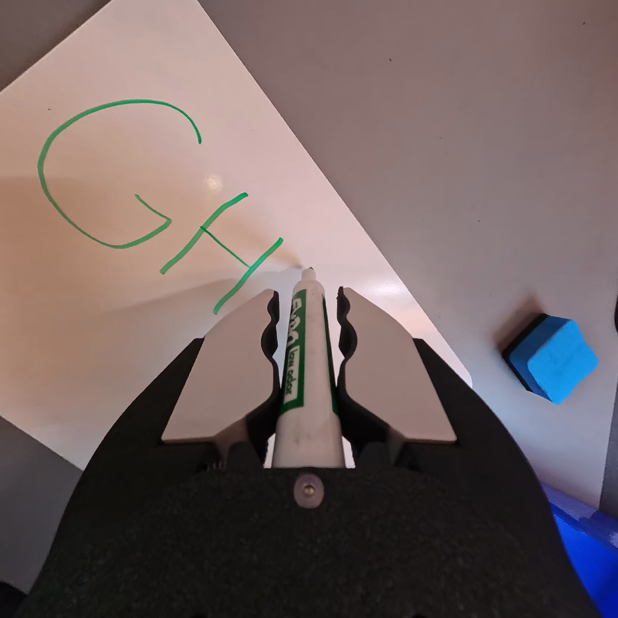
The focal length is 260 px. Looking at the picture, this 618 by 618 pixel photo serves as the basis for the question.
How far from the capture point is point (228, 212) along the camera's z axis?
15.2 centimetres

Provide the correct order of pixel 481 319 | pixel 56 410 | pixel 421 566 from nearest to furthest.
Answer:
pixel 421 566 < pixel 56 410 < pixel 481 319

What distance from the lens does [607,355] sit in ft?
0.74

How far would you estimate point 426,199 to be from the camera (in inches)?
6.79

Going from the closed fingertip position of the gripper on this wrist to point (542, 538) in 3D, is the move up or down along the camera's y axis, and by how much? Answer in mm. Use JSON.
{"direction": "down", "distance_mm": 50}

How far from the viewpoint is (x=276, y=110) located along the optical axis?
147 mm

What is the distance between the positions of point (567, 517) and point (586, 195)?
0.22m

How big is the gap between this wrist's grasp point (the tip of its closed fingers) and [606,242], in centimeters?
24.6

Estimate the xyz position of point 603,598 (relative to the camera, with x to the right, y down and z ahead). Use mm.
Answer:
(320, 315, 282)

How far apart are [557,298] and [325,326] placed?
21.6cm

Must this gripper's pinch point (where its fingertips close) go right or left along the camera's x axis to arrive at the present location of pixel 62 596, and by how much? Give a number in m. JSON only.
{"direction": "left", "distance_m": 0.038}

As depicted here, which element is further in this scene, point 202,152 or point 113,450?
point 202,152

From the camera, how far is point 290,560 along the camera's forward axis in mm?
41

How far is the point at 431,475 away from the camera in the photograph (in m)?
0.06

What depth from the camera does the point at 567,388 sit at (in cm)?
19.6

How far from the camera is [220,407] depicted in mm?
70

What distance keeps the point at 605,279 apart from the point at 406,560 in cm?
28.9

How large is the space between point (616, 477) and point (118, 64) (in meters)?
0.51

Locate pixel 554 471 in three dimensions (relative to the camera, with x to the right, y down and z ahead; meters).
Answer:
(0.224, 0.149, 0.237)

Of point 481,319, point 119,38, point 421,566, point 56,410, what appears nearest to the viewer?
point 421,566

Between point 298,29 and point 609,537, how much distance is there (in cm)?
34.6

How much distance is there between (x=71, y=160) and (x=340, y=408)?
179 millimetres

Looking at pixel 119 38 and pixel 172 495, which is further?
pixel 119 38

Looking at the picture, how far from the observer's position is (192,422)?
0.07m

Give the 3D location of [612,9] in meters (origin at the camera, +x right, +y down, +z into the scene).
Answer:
(0.203, -0.200, 0.173)

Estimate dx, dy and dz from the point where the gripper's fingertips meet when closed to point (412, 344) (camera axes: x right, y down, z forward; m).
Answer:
(0.036, 0.021, -0.053)

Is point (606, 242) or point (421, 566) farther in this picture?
point (606, 242)
